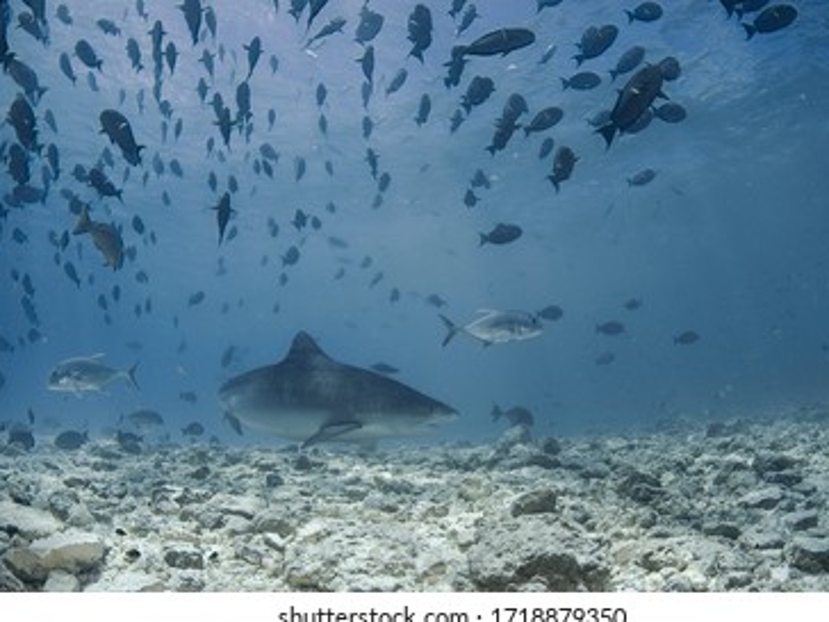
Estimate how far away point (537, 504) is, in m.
4.621
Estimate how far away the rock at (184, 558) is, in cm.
386.9
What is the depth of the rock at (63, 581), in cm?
355.7
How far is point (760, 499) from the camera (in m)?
5.023
